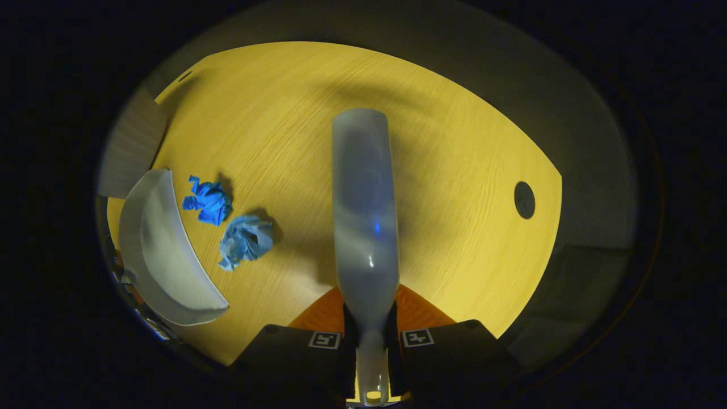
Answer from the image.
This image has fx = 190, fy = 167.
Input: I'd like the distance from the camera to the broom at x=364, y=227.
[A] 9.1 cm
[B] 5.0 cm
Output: [A]
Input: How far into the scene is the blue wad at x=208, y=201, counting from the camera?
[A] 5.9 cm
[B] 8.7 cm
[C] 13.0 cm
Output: [C]
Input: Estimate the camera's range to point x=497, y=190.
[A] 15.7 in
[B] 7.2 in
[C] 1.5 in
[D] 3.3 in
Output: [B]
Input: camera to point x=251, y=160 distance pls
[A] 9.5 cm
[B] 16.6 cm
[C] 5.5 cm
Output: [B]
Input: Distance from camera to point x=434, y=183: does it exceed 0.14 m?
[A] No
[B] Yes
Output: [B]
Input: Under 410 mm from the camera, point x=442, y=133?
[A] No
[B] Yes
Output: [B]
